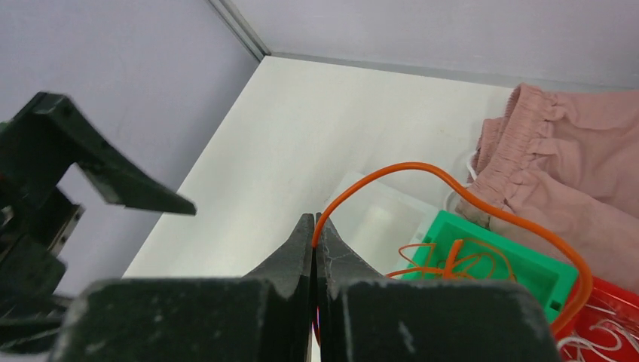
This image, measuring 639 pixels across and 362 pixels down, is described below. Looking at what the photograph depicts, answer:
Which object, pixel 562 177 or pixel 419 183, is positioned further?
pixel 419 183

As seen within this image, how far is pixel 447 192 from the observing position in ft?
1.36

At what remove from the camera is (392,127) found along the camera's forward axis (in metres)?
0.49

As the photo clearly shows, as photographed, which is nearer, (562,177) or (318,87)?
(562,177)

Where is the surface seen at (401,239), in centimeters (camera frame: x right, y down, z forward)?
(10.6, 7.3, 41.5)

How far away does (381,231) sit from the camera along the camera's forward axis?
1.411ft

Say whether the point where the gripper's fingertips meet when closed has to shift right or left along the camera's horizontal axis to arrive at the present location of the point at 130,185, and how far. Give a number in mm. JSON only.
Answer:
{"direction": "left", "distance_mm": 139}

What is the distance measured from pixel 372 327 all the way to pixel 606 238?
0.35 metres

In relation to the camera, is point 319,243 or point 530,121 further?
point 530,121

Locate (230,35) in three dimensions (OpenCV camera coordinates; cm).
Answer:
(-18.7, -31.3, 69.3)

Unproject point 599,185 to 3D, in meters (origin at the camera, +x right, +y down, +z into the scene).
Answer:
(0.286, 0.003, 0.328)

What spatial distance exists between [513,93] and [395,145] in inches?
6.31

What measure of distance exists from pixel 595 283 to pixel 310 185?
0.36 meters

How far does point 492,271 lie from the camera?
319 mm

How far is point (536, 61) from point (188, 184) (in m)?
0.61

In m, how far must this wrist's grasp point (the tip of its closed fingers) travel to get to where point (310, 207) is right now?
0.35

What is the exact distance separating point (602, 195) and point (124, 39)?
0.70 metres

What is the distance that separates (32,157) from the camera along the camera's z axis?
0.20 metres

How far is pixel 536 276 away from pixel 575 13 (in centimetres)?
27.5

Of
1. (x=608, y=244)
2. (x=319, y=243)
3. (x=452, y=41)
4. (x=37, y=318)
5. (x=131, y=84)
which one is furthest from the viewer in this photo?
(x=131, y=84)

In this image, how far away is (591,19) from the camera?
33.4cm

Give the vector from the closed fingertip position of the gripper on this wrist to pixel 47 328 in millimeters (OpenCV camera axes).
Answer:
(-155, 68, 38)

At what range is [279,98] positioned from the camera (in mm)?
642

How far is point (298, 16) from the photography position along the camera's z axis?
0.57 metres

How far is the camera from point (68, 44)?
49.5cm

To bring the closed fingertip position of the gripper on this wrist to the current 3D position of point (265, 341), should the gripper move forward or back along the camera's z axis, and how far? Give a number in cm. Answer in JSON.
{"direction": "back", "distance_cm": 11.5}

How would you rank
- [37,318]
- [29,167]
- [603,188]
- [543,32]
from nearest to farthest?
1. [37,318]
2. [29,167]
3. [603,188]
4. [543,32]
